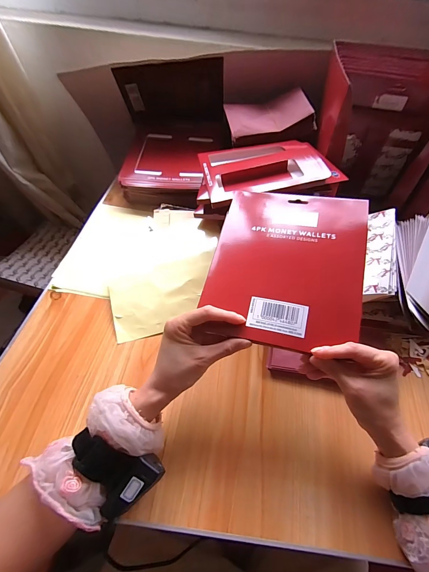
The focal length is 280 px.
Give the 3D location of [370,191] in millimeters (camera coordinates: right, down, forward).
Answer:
(357, -209, 642)

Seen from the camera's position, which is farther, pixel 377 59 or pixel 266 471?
pixel 377 59

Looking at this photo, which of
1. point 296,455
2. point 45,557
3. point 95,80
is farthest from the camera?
point 95,80

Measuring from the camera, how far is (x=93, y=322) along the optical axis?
0.477 m

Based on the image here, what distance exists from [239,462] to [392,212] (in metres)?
0.465

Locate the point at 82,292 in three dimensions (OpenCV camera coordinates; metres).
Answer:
(-0.227, 0.016, 0.514)

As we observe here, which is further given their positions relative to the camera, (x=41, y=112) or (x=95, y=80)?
(x=41, y=112)

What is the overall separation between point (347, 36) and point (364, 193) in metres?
0.350

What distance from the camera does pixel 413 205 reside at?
580 mm

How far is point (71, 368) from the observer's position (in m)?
0.427

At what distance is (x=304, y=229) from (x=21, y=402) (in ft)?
1.485

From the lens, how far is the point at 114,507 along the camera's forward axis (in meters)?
0.294

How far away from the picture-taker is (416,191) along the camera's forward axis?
56.7cm

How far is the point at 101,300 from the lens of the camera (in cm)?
49.8

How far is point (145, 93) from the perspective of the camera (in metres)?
0.719

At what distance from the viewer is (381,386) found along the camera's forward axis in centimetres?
28.4

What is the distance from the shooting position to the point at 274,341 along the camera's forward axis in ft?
1.055

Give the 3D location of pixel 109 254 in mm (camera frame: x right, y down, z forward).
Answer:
(-188, -52, 546)

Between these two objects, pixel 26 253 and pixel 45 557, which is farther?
pixel 26 253

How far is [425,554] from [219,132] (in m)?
0.812

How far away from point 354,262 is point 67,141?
91.2cm

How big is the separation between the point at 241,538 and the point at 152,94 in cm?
85.4

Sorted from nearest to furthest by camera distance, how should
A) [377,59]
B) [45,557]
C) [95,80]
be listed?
[45,557] → [377,59] → [95,80]
